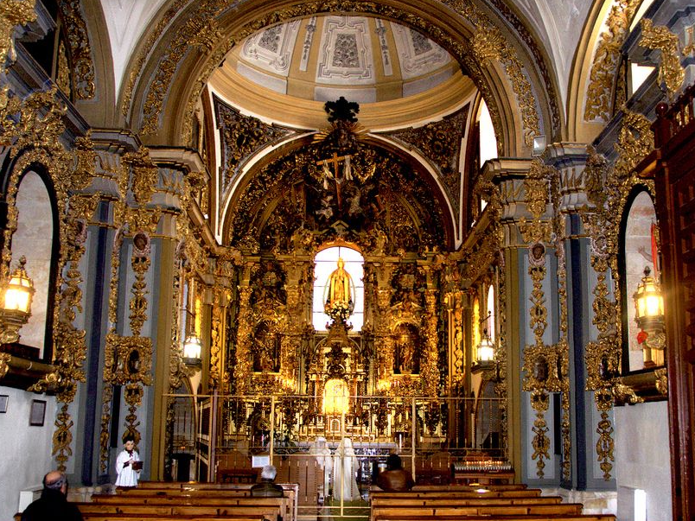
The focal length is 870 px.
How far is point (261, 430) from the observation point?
23.1m

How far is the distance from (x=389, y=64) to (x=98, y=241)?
11.6m

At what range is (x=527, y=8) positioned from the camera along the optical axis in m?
14.3

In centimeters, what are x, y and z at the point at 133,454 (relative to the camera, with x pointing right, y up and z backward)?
(-320, -290, -1318)

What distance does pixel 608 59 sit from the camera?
42.3 feet

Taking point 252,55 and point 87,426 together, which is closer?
point 87,426

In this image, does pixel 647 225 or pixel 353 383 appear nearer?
pixel 647 225

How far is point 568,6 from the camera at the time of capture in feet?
44.0

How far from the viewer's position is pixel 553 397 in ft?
45.8

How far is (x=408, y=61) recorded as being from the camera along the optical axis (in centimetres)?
2259

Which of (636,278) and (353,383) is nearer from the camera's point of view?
(636,278)

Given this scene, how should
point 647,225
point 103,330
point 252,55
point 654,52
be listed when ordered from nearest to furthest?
point 654,52
point 647,225
point 103,330
point 252,55

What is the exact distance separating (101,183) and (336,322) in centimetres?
1176

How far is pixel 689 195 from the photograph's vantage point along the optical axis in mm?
7617

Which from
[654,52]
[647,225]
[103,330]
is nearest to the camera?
[654,52]

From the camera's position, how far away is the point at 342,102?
2272cm

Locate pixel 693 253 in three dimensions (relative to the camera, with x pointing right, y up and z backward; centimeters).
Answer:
(298, 6, -746)

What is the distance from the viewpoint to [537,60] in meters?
14.7

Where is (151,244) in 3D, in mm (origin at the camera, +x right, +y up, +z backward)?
(-3350, 282, -15036)

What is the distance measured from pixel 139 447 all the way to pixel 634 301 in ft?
26.3

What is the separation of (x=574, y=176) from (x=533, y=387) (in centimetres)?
346

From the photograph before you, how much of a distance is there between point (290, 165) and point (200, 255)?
547 centimetres

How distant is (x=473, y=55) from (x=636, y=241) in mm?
5377
